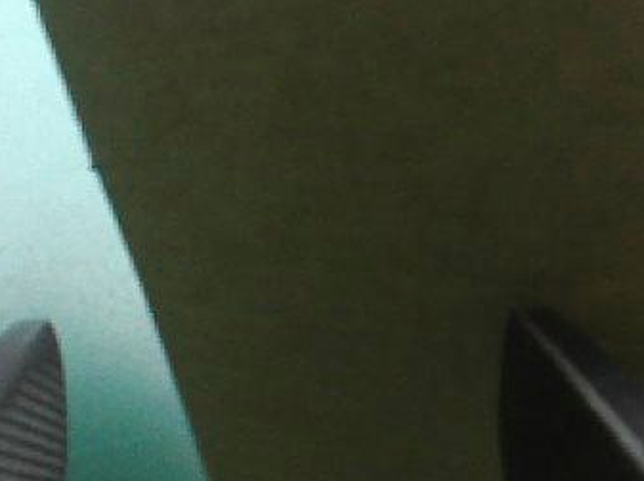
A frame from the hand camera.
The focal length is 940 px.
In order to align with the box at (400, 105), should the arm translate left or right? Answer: Right, I think.
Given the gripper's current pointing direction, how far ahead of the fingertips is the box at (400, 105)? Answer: 1.2 cm in the pointing direction.
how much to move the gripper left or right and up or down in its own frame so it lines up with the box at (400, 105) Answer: Move 1.4 cm right and 3.3 cm up.
